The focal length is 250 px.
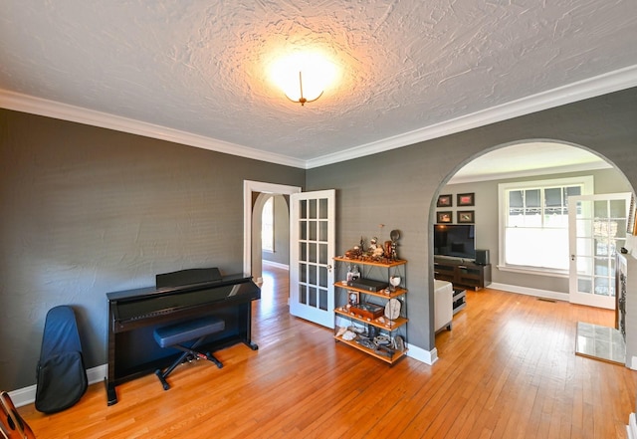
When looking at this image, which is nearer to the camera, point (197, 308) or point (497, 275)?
point (197, 308)

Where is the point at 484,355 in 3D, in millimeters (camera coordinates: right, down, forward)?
(1869, 1538, 2779)

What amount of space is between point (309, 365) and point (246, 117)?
2.59m

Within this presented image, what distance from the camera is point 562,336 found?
10.5 feet

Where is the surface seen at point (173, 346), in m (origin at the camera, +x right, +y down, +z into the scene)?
(-1.45, 1.27, 2.46)

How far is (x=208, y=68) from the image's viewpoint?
5.20 feet

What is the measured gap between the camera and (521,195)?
5.31 m

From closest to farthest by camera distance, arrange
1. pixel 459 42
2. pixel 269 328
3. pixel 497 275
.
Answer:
pixel 459 42 → pixel 269 328 → pixel 497 275

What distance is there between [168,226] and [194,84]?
1614 millimetres

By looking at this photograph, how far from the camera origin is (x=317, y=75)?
5.37ft

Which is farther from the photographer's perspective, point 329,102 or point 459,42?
point 329,102

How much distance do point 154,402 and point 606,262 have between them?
6557 millimetres

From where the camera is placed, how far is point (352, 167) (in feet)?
11.2

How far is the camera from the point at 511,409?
1982 mm

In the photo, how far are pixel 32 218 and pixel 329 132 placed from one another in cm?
278

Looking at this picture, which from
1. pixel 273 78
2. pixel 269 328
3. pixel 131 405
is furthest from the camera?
pixel 269 328

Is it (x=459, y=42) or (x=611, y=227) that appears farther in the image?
(x=611, y=227)

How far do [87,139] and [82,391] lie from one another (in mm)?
2187

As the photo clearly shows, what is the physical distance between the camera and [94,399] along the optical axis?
6.86 feet

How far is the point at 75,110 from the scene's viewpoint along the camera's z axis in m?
2.16

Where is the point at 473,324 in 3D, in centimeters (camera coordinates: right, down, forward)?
(230, 155, 366)

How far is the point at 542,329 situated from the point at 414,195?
2.78 m

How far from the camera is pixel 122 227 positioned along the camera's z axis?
2.45 meters
